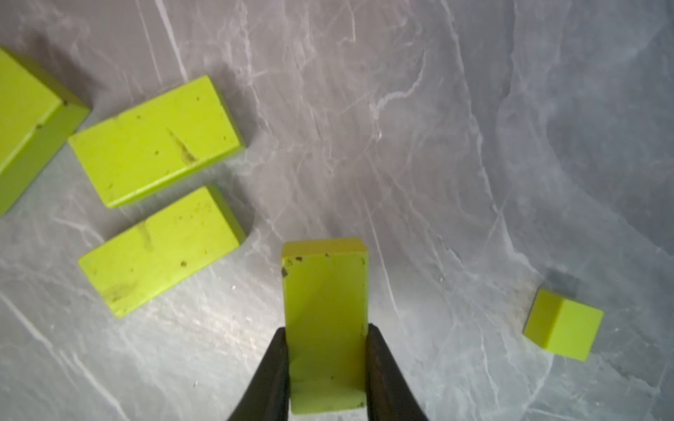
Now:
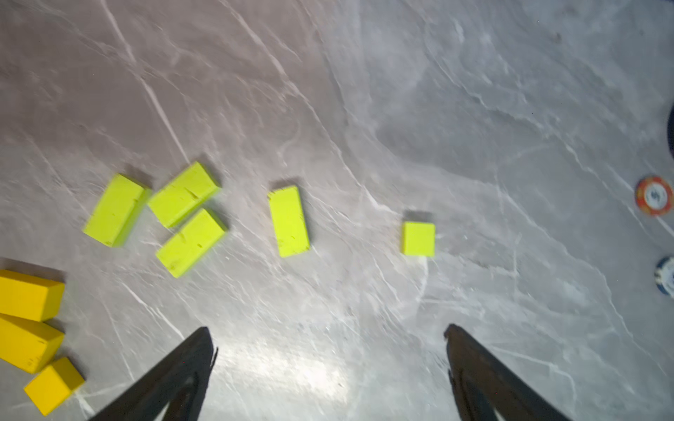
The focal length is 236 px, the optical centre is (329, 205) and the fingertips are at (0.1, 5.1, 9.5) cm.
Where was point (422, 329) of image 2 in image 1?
out of view
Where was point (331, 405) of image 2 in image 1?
out of view
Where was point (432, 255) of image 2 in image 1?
[583, 359]
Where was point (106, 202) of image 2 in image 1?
out of view
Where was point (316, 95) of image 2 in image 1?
[471, 15]
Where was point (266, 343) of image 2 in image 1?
out of view
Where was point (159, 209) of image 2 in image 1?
[97, 161]
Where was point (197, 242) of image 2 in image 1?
[179, 257]
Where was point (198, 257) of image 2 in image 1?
[175, 283]
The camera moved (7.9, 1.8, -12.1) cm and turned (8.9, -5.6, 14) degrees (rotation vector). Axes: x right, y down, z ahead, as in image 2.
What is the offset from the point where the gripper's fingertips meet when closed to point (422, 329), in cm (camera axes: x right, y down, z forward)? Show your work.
Same point in image 1: out of view, so can't triangulate
Estimated depth ≈ 24.2 cm
Right of the camera ≈ 9.6 cm
Down from the camera ≈ 11.8 cm
Offset = (right, down, depth) − fingertips = (9.6, 11.8, 24.2) − (0.1, 5.1, 9.5) = (9.5, 6.7, 14.7) cm
Between the fingers? no
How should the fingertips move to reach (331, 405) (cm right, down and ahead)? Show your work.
Same point in image 1: out of view, so can't triangulate
Estimated depth ≈ 23.4 cm
Right of the camera ≈ 0.2 cm
Down from the camera ≈ 18.5 cm
Offset = (right, down, depth) − fingertips = (0.2, 18.5, 23.4) − (0.1, 5.1, 9.5) = (0.1, 13.4, 13.9) cm
Between the fingers? no
